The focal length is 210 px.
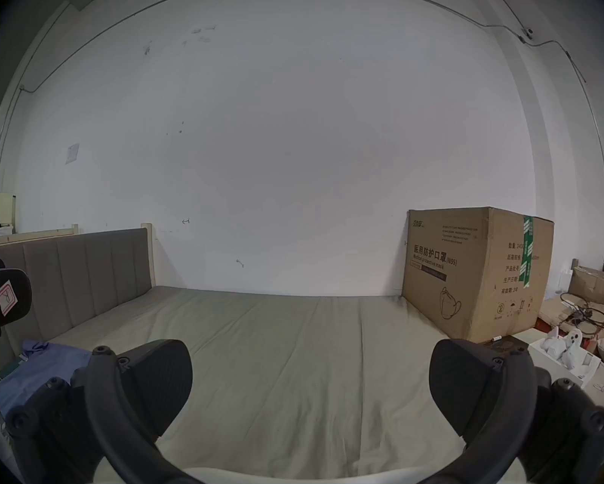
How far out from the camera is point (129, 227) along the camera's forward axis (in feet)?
3.681

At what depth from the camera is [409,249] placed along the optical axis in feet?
3.660

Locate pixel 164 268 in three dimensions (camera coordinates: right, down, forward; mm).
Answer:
(-853, 163, 1150)

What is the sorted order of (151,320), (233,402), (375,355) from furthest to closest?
(151,320) → (375,355) → (233,402)

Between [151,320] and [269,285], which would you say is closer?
[151,320]

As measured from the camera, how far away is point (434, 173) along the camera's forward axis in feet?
3.563

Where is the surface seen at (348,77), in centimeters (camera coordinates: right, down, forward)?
(27.4, -99.0, 102.7)

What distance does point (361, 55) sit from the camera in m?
1.002

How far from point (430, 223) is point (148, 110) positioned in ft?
6.080

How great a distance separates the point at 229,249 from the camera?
1141 mm

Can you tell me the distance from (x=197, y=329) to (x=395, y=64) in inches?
71.78

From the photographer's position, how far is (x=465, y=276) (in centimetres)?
62.5

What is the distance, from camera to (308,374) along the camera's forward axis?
51.0 cm

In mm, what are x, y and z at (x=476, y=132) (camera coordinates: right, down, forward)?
(1216, -772, 1041)

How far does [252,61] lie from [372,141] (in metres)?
0.911

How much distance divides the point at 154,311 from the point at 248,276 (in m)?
0.532

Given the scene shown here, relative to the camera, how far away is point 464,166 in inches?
42.20

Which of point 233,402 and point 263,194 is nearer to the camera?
point 233,402

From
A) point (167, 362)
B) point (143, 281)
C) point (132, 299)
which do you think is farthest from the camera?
point (143, 281)

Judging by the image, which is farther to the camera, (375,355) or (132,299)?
(132,299)

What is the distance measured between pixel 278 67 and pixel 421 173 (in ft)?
3.517

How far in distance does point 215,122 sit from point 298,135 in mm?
501

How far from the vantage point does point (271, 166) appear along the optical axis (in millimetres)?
1094
